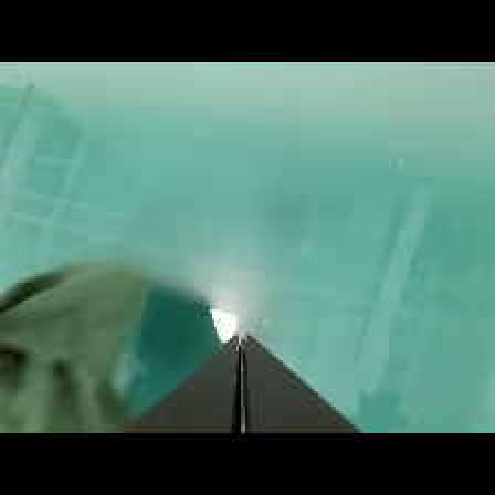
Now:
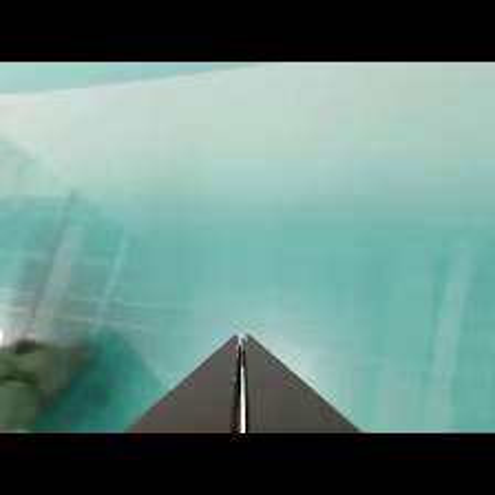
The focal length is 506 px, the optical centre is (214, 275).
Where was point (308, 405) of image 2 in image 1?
on the gripper
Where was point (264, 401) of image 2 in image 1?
on the gripper
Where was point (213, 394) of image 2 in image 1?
on the gripper
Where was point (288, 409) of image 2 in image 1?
on the gripper
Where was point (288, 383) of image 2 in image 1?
on the gripper
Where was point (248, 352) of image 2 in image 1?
on the gripper
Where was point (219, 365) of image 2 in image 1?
on the gripper
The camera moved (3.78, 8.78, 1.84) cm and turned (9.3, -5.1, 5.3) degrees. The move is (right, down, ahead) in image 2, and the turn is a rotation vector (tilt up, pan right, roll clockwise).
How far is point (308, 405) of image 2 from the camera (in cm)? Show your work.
Same point in image 1: it moves with the camera, so can't triangulate
Depth ≈ 11.7 cm
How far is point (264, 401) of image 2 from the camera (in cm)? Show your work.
Same point in image 1: it moves with the camera, so can't triangulate
Depth ≈ 12.9 cm
